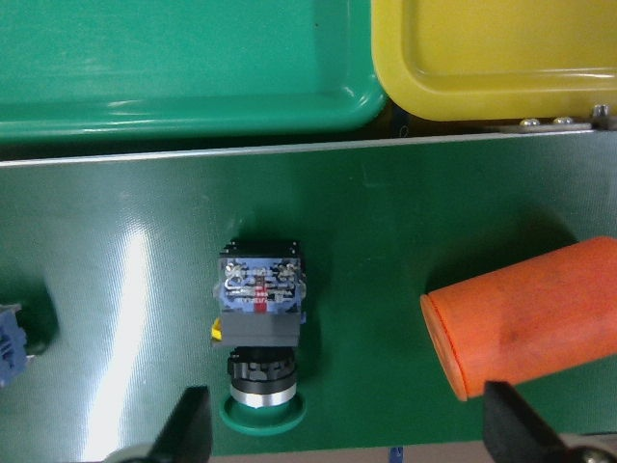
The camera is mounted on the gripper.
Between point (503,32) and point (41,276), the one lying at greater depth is point (503,32).
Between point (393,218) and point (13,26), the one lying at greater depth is point (13,26).
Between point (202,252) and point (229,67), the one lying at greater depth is point (229,67).
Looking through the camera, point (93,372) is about twenty-one centimetres away.
